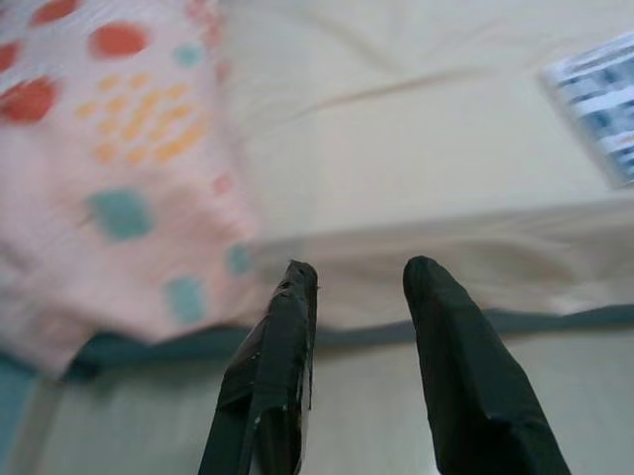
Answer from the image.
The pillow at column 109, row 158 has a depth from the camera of 38.7 centimeters.
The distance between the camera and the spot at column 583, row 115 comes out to 47.7 centimeters.
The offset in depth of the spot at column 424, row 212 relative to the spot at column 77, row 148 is 7.9 centimeters.
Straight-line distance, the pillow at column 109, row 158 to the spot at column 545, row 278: 54.1 centimeters.
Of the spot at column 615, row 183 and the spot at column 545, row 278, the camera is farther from the spot at column 545, row 278.
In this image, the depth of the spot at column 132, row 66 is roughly 43.0 centimeters.
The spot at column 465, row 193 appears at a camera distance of 46.7 centimeters.
